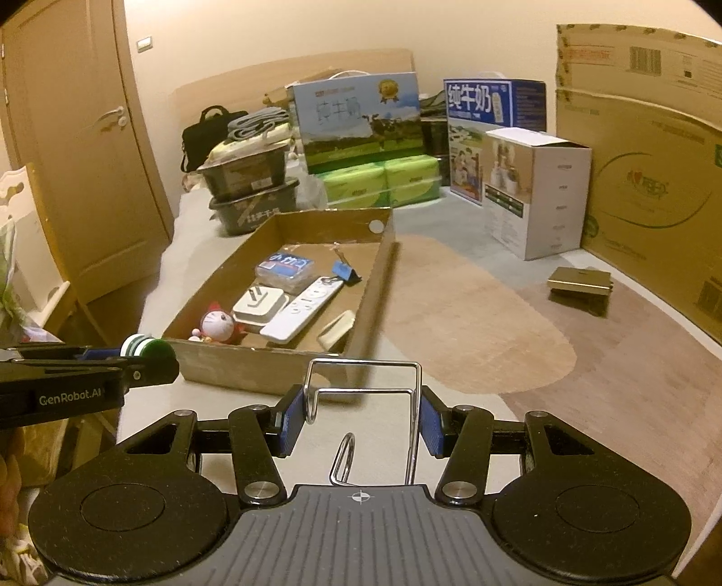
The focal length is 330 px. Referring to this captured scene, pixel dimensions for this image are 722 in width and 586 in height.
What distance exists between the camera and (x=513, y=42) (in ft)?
3.12

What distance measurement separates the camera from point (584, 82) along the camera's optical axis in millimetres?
347

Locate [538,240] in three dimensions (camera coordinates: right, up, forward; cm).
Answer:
(27.7, 11.1, 46.4)

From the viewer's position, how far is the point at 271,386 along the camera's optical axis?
12.69 inches

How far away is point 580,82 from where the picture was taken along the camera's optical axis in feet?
1.16

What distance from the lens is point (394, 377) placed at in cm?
33.6

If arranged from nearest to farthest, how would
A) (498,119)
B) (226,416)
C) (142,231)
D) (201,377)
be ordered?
1. (226,416)
2. (201,377)
3. (498,119)
4. (142,231)

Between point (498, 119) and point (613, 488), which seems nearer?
point (613, 488)

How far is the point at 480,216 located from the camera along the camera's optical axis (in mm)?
629

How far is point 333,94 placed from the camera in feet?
1.92

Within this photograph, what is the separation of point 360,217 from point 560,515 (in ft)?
1.79

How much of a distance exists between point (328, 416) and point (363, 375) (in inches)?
2.32

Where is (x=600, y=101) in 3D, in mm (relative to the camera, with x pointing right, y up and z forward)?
(364, 319, 337)

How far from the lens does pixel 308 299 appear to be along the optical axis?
17.11 inches

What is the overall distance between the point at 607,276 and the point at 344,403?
38.9 centimetres

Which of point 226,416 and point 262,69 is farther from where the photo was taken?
point 262,69

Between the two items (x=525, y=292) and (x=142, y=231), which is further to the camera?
(x=142, y=231)

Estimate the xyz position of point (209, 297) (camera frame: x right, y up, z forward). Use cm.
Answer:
(-19.6, 1.9, 41.0)

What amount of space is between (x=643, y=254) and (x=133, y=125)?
2.06 metres

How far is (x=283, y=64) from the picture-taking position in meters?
1.37

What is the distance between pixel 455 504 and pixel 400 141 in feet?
2.50

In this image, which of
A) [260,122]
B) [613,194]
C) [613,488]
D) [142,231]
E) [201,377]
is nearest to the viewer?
[613,488]

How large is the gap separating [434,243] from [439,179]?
0.24 m
